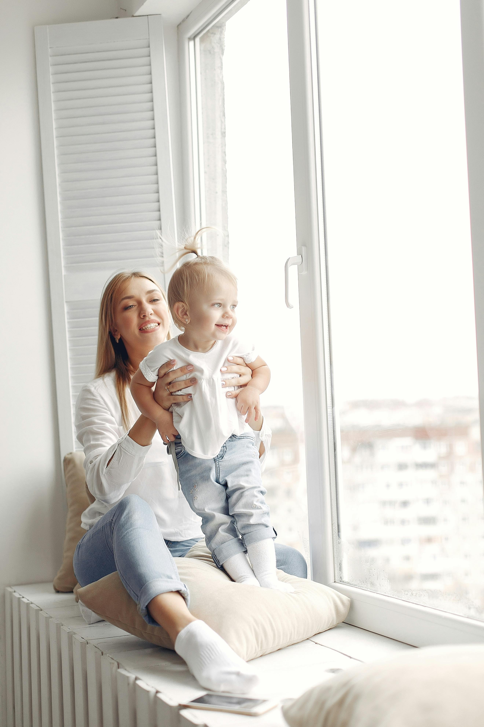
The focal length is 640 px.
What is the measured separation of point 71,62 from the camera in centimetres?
221

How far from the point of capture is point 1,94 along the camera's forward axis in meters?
2.20

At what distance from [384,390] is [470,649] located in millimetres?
697

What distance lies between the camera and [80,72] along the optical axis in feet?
7.24

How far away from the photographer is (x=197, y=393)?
4.65 ft

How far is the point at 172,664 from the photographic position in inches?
48.1

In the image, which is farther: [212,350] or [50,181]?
[50,181]

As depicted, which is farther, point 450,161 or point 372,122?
point 372,122

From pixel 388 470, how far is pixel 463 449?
24cm

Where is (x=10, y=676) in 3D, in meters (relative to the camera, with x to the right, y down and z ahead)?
(-0.74, 1.00, 2.04)

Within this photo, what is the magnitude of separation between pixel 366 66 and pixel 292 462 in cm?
103

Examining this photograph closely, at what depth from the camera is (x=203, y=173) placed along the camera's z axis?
7.53 ft

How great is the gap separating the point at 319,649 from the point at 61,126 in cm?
185

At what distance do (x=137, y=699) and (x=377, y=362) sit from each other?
82 centimetres

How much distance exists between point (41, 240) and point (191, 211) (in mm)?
537

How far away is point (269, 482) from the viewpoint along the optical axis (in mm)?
1921

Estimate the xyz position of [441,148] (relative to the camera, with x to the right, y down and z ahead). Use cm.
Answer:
(38, -41, 121)

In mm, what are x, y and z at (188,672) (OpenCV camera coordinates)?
(-99, 573, 1184)

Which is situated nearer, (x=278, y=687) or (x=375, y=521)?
(x=278, y=687)

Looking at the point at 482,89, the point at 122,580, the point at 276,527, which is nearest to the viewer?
the point at 482,89

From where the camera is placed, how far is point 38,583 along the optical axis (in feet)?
7.15

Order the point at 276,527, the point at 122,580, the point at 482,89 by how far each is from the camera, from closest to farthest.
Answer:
the point at 482,89 < the point at 122,580 < the point at 276,527

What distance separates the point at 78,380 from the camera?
2.22 metres
